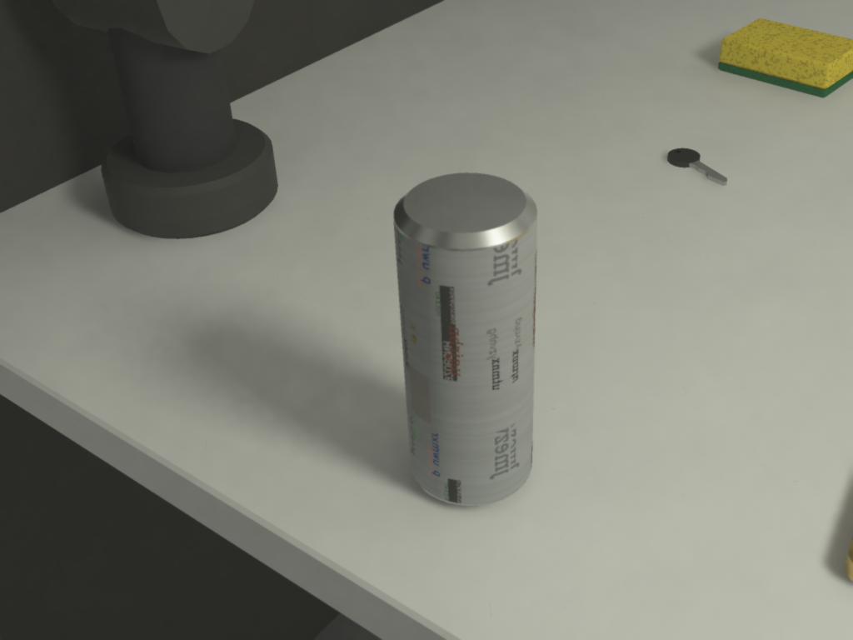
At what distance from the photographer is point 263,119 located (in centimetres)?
76.9

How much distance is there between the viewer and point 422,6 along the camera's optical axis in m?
0.94

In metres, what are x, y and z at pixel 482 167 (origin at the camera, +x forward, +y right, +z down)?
(0.694, 0.037, -0.101)

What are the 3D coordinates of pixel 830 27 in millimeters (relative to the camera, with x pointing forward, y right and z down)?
(867, 334, -241)

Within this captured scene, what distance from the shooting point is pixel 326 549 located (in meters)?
0.43

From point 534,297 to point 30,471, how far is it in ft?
1.65

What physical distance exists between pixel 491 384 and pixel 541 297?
0.17 metres

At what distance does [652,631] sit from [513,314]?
0.13 metres

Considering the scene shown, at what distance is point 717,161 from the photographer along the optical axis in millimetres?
686

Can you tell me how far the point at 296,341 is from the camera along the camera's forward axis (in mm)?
545

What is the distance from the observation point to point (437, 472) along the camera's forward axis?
0.43m

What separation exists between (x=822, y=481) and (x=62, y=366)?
1.209ft

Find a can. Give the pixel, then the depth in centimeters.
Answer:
(468, 333), 38.7 centimeters

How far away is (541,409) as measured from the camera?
1.618ft

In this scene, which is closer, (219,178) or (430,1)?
(219,178)

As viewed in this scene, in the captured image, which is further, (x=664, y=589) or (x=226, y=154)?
(x=226, y=154)

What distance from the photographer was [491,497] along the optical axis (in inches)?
17.23

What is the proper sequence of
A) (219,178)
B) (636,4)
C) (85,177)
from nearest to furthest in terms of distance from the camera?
(219,178) < (85,177) < (636,4)
